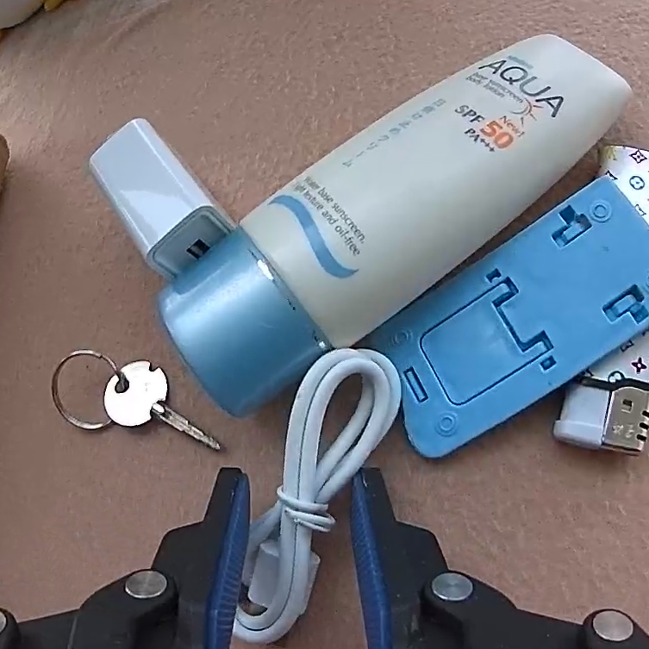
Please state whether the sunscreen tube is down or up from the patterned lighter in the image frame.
up
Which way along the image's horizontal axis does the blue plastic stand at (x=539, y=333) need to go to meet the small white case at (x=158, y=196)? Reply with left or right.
left
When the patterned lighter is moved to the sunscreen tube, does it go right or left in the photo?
left
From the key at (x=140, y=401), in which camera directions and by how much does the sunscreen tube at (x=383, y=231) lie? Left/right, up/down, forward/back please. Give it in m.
0.07 meters to the right, then 0.04 meters up, then 0.04 meters back
